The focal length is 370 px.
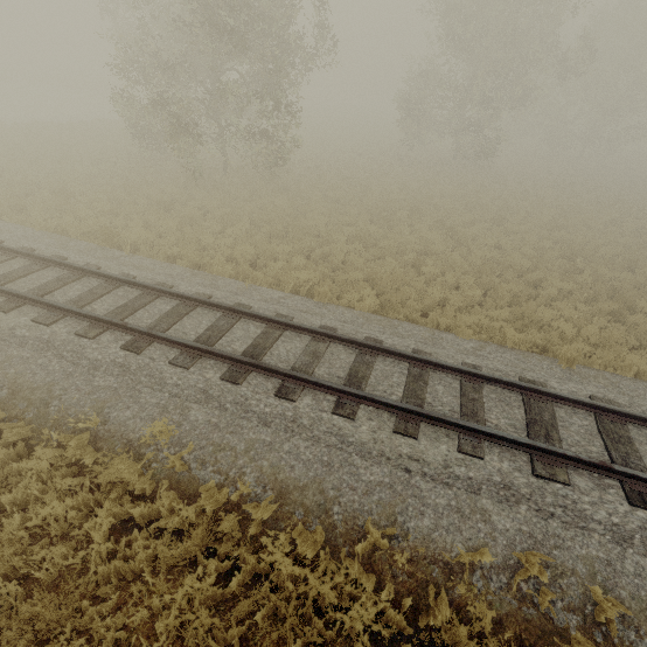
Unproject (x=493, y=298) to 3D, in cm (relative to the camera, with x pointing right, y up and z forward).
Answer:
(534, 77, 1157)

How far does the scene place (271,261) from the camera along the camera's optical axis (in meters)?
12.6

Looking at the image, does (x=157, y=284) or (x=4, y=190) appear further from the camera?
(x=4, y=190)

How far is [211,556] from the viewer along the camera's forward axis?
502cm

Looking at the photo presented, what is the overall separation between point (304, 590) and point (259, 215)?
564 inches

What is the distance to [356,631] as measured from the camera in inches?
164

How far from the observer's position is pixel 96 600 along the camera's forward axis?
4501mm

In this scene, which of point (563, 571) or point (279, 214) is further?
point (279, 214)

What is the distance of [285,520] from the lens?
17.0 feet

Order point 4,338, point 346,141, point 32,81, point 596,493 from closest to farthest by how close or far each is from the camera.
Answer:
point 596,493 < point 4,338 < point 346,141 < point 32,81

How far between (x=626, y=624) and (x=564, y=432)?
2833 millimetres

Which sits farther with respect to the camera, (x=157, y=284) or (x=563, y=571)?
(x=157, y=284)

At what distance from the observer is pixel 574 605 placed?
4423mm

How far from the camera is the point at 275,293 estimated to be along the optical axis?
33.0ft

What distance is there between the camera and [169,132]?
16688 millimetres

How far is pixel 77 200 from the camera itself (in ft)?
50.4

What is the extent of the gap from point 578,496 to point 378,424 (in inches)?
124

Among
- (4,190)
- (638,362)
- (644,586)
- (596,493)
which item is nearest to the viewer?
(644,586)

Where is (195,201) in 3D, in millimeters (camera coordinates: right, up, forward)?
(-5288, 5037, 16011)

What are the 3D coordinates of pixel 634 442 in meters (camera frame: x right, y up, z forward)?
(5.56, -2.12, 6.37)
